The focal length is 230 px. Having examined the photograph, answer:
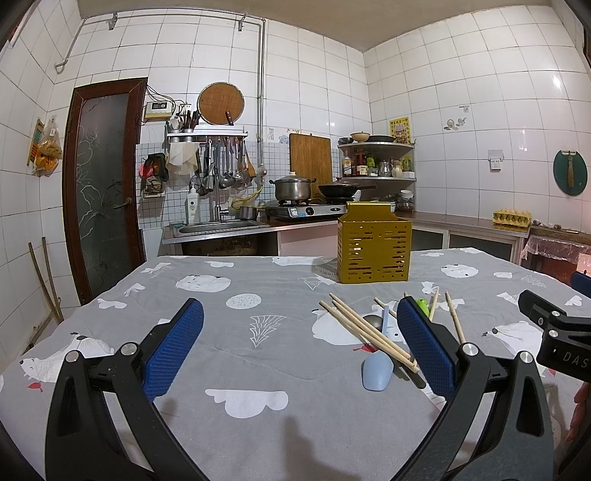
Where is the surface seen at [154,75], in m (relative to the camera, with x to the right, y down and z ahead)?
(-1.065, -1.225, 1.197)

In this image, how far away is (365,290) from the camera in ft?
1.42

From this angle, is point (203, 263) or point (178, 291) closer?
point (178, 291)

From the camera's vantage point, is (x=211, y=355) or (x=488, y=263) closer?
(x=211, y=355)

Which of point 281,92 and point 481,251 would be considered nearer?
point 481,251

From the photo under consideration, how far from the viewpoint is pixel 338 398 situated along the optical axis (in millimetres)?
185

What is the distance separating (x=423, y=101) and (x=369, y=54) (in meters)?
1.03

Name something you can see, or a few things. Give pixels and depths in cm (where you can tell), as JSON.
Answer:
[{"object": "sink counter", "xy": [219, 228]}, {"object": "door", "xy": [103, 182], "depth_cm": 120.7}, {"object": "pale blue spoon", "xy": [378, 367], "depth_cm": 21.7}, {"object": "yellow slotted utensil holder", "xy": [373, 249], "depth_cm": 46.3}]

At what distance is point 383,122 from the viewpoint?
7.227 ft

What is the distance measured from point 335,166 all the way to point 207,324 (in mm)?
2079

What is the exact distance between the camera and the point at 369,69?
214.5 cm

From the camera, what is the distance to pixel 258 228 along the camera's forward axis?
1.24m

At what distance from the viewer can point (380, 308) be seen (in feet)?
1.18

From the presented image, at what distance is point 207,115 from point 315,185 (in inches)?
42.90

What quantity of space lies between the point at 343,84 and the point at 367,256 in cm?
235.2

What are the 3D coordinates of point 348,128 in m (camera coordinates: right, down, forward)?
(0.542, -1.149, 2.183)

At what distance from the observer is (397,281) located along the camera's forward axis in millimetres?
471

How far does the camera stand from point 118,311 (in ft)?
1.00
